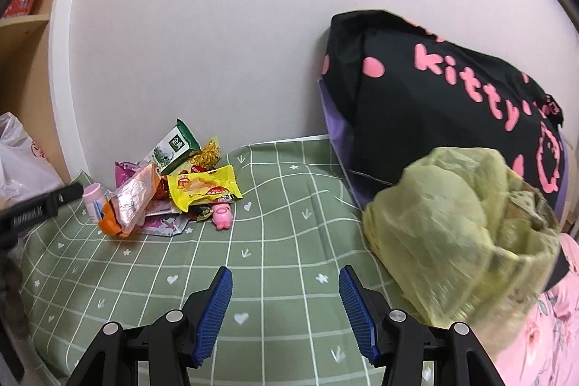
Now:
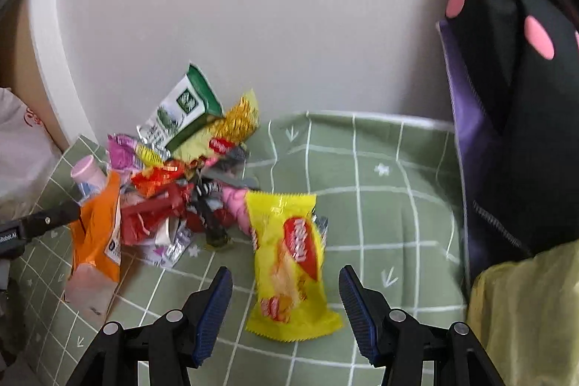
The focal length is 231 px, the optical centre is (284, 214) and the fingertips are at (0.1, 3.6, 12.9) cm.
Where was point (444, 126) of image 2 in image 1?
[326, 136]
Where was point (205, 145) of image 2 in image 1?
[188, 171]
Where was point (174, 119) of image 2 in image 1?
[166, 155]
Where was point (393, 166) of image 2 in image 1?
[300, 165]
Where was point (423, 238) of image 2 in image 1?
[319, 189]
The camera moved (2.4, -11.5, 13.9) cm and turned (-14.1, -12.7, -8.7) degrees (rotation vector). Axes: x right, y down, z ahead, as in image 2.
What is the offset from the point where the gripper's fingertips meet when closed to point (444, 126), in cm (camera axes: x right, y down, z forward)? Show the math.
In image 1: (326, 136)
Lens distortion: too large to triangulate
Depth ≈ 16.3 cm
Right of the camera ≈ 14.6 cm
Down from the camera ≈ -8.1 cm
Offset = (right, down, depth) - fingertips = (14.6, -8.1, 16.3) - (0.1, 3.6, 12.9) = (14.5, -11.7, 3.4) cm
Between the fingers? no
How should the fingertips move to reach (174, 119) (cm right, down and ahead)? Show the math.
In image 1: (166, 155)
Lens distortion: large, but it mostly cancels out here
Without the rotation = (166, 155) rotated by (14.1, 12.7, 8.7) degrees = (231, 83)
Shift in x = 231 - 174 = 57 px
Pixels from centre = 231 - 284 = -53 px
Depth = (focal length × move right - pixels from centre × move ahead) / shift = (231 × 2.4 - (-53) × 13.9) / 57 = (554.4 - (-736.7)) / 57 = 1291.1 / 57 = 22.7 cm
Right of the camera ≈ -12.7 cm
Down from the camera ≈ -10.8 cm
Offset = (right, down, depth) - fingertips = (-12.7, -10.8, 22.7) - (0.1, 3.6, 12.9) = (-12.8, -14.4, 9.8) cm
Between the fingers? no
